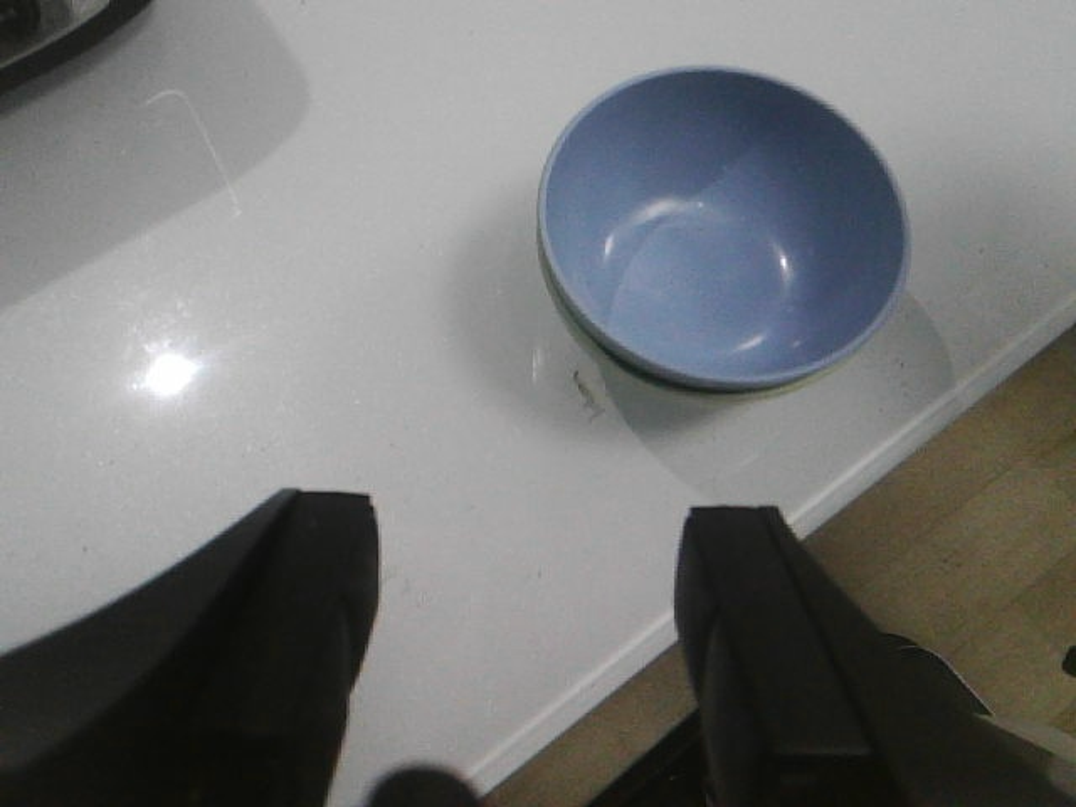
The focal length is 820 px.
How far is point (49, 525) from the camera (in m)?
0.322
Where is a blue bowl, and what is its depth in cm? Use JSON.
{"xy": [723, 219], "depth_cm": 35.9}
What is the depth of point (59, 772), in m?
0.061
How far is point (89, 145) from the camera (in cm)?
39.3
